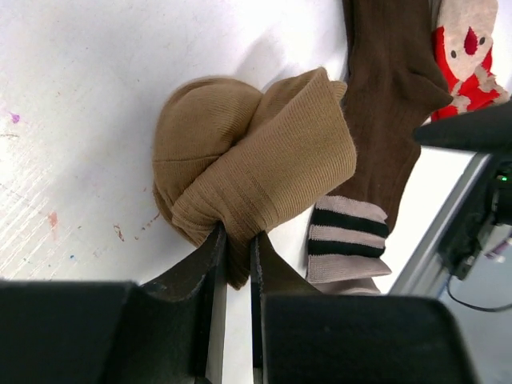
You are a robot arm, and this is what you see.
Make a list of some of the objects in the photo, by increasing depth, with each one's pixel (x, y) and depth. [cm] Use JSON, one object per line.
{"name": "dark brown sock", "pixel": [395, 82], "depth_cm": 21.2}
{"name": "red and beige sock", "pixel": [463, 41], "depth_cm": 23.8}

